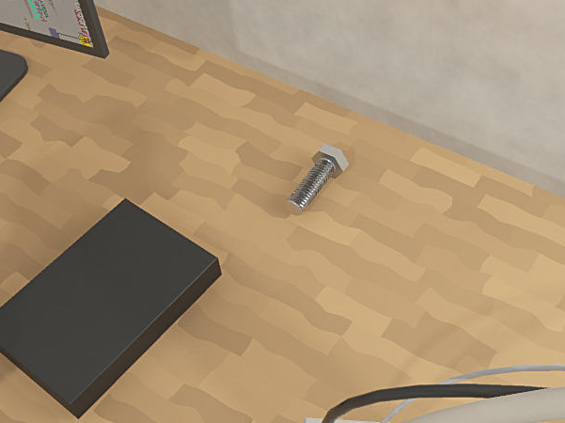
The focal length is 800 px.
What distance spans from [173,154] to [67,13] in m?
0.188

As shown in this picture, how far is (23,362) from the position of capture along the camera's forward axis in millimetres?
645

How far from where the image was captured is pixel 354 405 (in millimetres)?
423

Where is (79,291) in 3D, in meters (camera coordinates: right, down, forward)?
(-0.176, 0.070, 0.685)

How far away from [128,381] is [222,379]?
7.9cm

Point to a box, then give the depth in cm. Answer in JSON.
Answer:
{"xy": [101, 305], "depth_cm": 67.5}

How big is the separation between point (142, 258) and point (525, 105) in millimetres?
426

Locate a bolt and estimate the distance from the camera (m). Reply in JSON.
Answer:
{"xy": [316, 178], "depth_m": 0.753}

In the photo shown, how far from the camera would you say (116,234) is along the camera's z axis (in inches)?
28.45

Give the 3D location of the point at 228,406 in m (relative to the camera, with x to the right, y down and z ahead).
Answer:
(-0.043, 0.157, 0.637)

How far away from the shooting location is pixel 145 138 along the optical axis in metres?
0.837

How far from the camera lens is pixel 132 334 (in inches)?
25.77

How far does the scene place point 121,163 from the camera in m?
0.817

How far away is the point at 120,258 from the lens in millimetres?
705

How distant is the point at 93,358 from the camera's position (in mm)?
643
